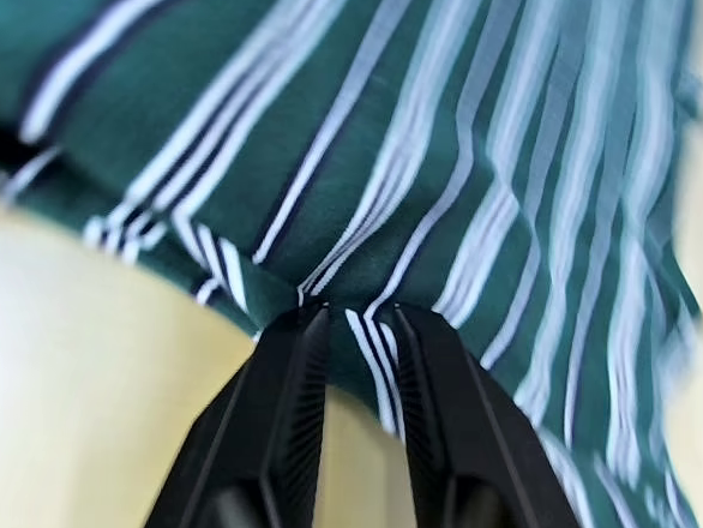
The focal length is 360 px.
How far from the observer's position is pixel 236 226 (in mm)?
87

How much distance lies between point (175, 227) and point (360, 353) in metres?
0.054

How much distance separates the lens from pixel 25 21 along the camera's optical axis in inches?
3.31

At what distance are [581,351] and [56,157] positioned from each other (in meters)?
0.174

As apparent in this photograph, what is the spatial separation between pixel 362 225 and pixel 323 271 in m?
0.016

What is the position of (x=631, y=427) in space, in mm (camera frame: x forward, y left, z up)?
(139, -111, -65)

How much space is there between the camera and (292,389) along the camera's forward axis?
0.063 meters

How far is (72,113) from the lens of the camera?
8.6 centimetres

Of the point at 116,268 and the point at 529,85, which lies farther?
the point at 529,85

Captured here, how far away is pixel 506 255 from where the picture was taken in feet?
0.387

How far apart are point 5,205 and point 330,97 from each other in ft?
0.273

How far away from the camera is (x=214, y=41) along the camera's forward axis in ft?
0.297

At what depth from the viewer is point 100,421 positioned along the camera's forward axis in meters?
0.088

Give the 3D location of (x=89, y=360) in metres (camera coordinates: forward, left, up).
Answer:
(0.090, 0.064, -0.024)

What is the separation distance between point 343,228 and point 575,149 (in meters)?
0.117

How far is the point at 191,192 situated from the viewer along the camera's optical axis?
0.284ft

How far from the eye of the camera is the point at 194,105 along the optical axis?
0.088 meters

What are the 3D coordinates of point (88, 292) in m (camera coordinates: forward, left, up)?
(0.090, 0.064, -0.007)

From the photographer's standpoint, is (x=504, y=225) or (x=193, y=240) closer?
(x=193, y=240)

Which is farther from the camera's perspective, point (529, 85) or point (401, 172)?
point (529, 85)

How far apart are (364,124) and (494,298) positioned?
0.067 meters
